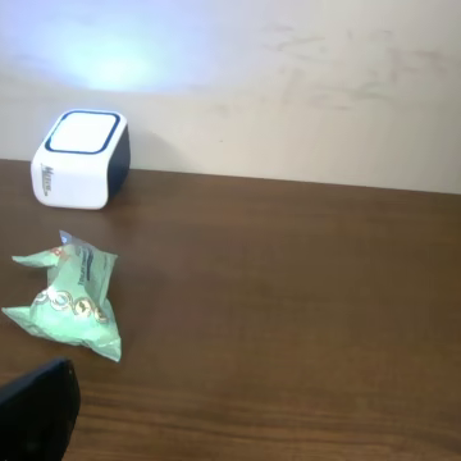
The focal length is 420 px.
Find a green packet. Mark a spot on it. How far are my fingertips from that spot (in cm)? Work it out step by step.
Where the fingertips would meet: pixel (279, 381), depth ≈ 9.5 cm
Green packet: pixel (69, 313), depth ≈ 29.8 cm
Ahead = object depth - fingertip depth = 29.8 - 9.5 = 20.3 cm
Right of the fingertips ≈ -15.2 cm
Down from the fingertips ≈ 2.6 cm
Straight-line distance = √(ahead² + right² + down²) = √(20.3² + (-15.2)² + 2.6²) = 25.5 cm
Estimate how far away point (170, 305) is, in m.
0.367
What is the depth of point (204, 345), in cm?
32.8
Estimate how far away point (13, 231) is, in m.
0.453
